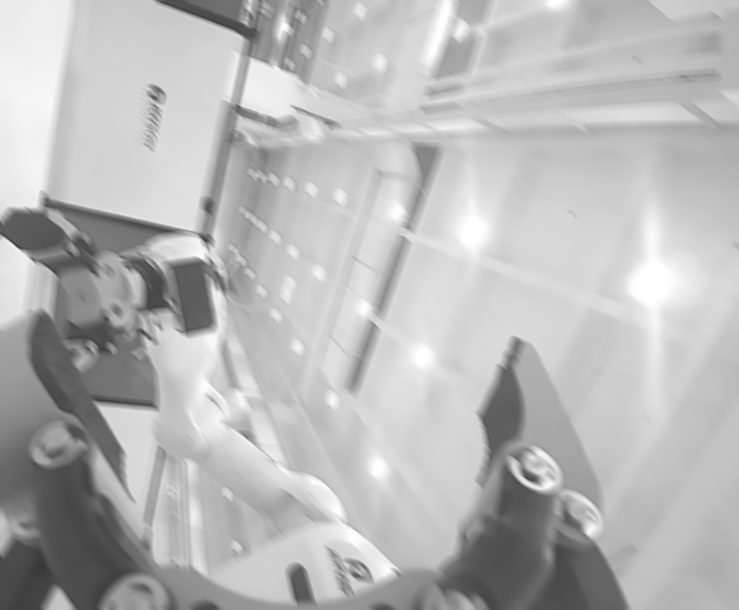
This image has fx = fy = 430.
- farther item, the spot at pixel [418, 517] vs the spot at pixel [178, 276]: spot at pixel [418, 517]
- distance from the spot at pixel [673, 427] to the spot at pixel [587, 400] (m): 0.7
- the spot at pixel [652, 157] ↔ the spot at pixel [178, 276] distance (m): 5.1
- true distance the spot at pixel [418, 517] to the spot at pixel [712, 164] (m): 4.7
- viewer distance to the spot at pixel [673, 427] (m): 4.1
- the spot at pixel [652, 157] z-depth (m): 4.4
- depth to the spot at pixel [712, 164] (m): 4.2
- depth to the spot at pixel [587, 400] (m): 4.6
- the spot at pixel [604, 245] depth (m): 4.6
